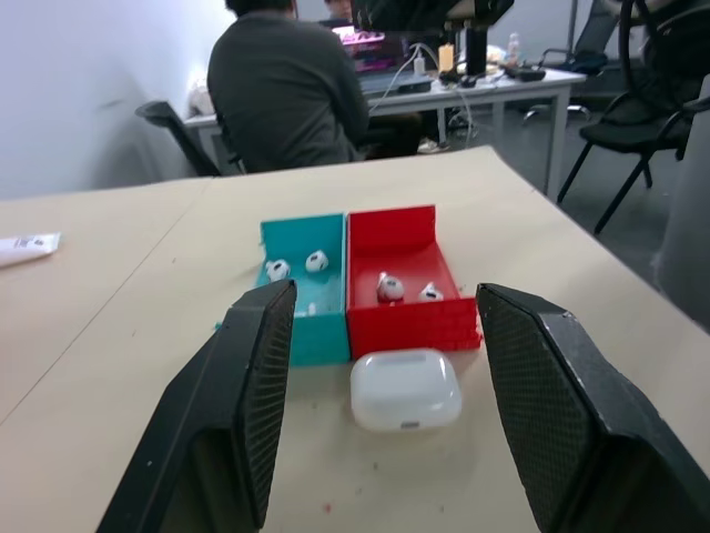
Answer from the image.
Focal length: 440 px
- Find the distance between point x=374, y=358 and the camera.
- Maybe 23.3 cm.
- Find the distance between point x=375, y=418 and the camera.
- Maybe 20.6 cm.
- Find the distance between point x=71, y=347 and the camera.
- Maybe 30.6 cm.
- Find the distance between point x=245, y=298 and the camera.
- Maybe 8.4 cm.
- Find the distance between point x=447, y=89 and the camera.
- Maybe 134.5 cm.
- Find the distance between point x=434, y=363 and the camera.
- Maybe 22.3 cm.
